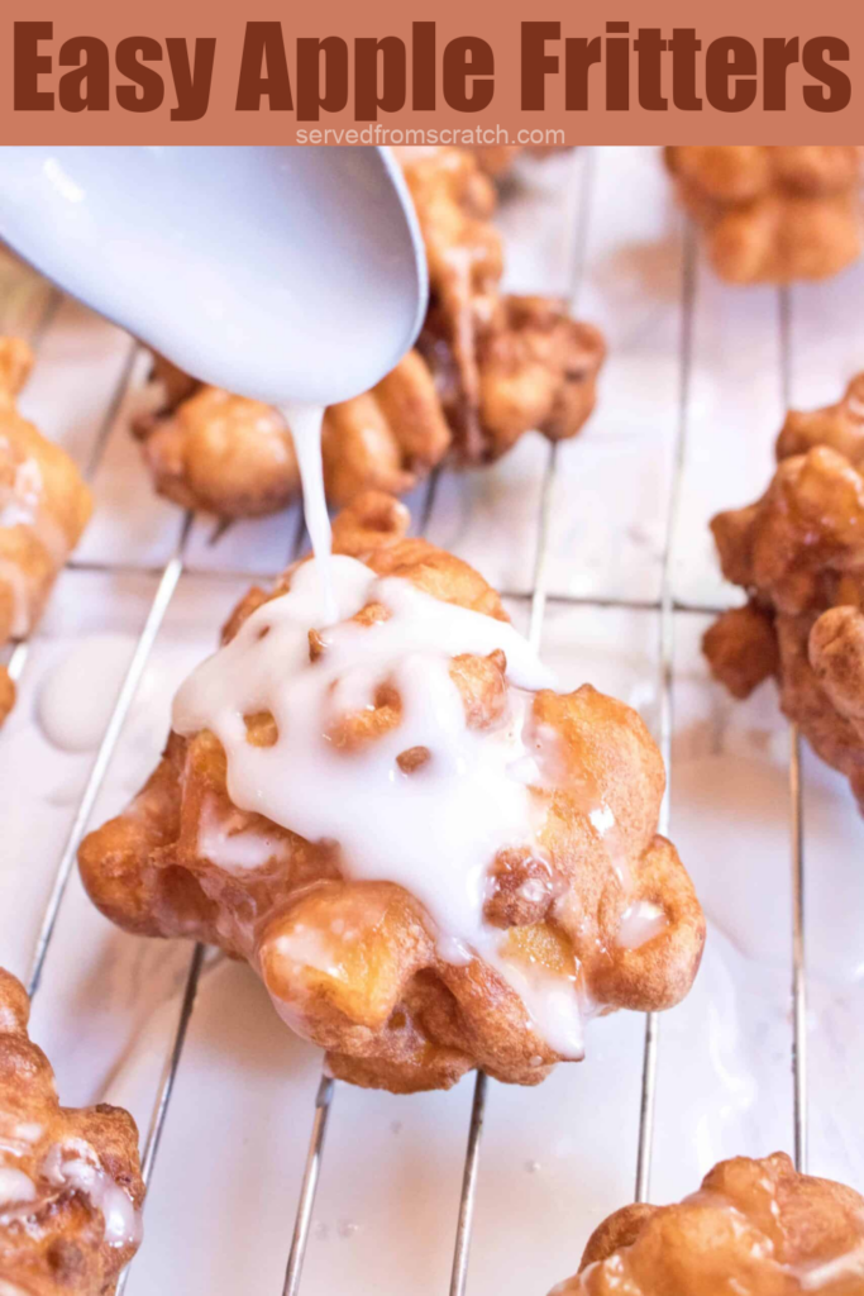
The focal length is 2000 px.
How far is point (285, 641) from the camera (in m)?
0.285
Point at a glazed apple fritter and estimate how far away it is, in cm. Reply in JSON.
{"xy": [371, 923], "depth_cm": 26.4}
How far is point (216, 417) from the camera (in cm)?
35.3
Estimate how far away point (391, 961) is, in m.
0.263
